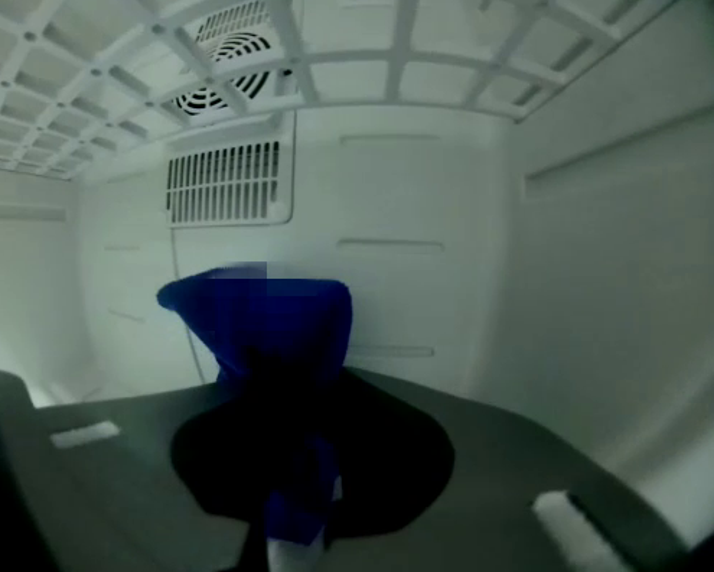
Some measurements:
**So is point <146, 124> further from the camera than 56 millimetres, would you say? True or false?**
True

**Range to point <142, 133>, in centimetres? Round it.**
~7 centimetres

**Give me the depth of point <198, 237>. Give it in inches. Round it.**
~5 inches

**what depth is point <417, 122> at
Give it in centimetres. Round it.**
~10 centimetres

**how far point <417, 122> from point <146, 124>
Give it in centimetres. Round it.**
~20 centimetres

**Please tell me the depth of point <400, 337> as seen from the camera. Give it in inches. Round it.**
~5 inches

